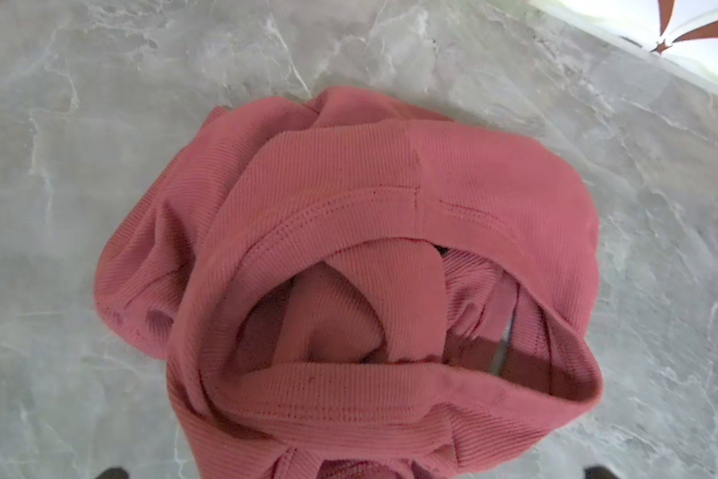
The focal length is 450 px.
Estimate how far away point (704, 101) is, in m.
0.35
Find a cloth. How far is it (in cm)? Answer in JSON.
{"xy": [331, 256], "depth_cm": 17.5}
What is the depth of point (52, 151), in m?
0.24
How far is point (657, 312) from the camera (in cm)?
27.4
